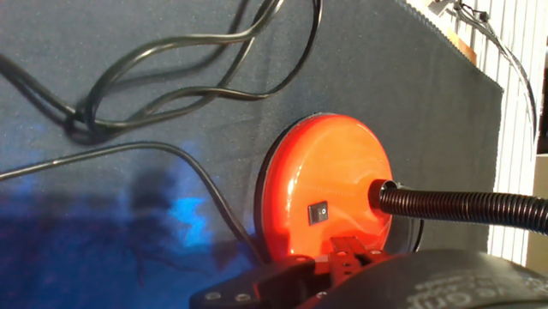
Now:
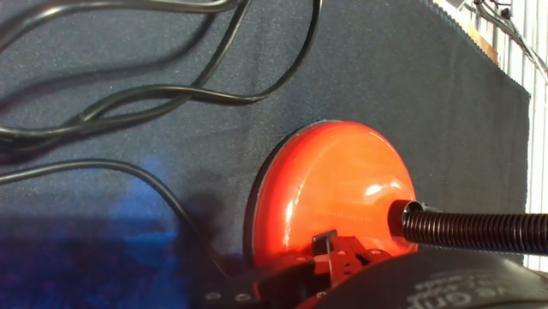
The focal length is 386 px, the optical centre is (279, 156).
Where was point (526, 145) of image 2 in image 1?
[497, 135]
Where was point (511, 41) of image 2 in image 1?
[488, 41]
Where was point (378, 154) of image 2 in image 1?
[362, 141]
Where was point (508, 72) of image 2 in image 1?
[483, 69]
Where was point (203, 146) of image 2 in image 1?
[225, 133]
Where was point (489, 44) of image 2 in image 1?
[466, 45]
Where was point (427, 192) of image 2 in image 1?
[403, 174]
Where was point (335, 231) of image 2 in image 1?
[326, 202]
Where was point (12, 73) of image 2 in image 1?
[92, 77]
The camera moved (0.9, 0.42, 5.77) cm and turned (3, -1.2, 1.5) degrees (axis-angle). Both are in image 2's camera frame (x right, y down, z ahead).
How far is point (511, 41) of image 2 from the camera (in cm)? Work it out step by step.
Same point in image 1: (488, 41)
Lens distortion: small
Without the rotation = (488, 41) rotated by (-3, 1.2, -1.5) degrees = (493, 56)
Shift in x = 493 - 511 = -18 px
Pixels from centre = 493 - 279 = 214 px
Depth = (focal length * move right - pixels from centre * move ahead) / shift = (386 * 0.9 - 214 * 5.77) / (-18) = (347.4 - 1234.78) / (-18) = -887.38 / (-18) = 49.3 cm
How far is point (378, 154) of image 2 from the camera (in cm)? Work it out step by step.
Same point in image 1: (362, 141)
Lens distortion: small
Without the rotation = (362, 141) rotated by (-3, 1.2, -1.5) degrees = (370, 159)
Shift in x = 370 - 378 = -8 px, too small to triangulate
Depth by eye ~ 25.4 cm
